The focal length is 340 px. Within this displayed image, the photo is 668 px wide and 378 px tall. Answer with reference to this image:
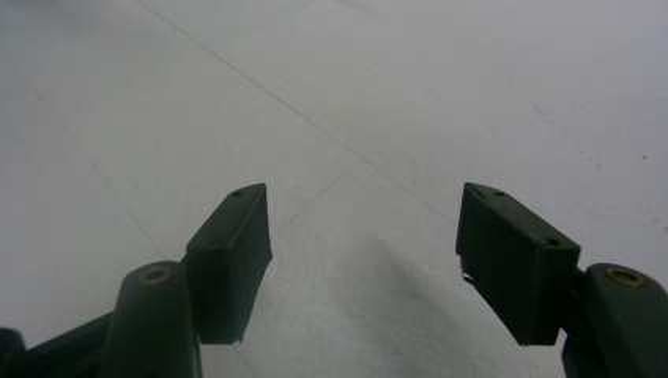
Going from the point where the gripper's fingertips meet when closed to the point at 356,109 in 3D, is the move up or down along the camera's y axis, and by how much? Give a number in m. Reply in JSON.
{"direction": "up", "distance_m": 0.049}

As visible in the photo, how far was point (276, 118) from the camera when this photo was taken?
7.21 inches

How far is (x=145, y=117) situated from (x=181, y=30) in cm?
8.2

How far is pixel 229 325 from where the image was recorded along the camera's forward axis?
0.071 meters

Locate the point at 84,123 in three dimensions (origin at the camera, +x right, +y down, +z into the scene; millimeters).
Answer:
(-136, -36, 186)

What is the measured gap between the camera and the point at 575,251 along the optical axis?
66mm

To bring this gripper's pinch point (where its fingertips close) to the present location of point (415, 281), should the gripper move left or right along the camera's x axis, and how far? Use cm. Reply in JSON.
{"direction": "right", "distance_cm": 2.3}

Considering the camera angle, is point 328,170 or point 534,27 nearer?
point 328,170

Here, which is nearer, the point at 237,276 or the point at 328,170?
the point at 237,276

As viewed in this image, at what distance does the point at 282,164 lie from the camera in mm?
166

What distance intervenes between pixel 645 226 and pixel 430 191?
88 mm

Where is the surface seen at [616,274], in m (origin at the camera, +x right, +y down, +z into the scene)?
(0.054, 0.016, 0.065)

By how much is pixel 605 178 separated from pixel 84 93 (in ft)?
0.915

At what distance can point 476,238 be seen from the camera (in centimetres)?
8.9

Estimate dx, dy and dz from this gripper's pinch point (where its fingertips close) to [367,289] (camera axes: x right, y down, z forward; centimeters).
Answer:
(0.4, 3.2, 2.0)

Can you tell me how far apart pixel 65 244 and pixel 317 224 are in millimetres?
109

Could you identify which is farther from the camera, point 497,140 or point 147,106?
point 147,106

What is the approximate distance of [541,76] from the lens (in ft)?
0.639

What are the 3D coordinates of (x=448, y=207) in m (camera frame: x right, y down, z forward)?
(0.050, 0.008, 0.150)

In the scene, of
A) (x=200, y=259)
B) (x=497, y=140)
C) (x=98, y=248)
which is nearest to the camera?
(x=200, y=259)

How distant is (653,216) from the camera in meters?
0.144

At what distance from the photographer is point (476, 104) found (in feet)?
0.604

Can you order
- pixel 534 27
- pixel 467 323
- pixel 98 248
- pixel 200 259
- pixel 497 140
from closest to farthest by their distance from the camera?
pixel 200 259 → pixel 467 323 → pixel 98 248 → pixel 497 140 → pixel 534 27

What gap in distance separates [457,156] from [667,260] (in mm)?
89

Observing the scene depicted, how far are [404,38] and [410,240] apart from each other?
5.54 inches

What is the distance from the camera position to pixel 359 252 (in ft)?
0.459

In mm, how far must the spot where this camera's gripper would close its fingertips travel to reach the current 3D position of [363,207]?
40
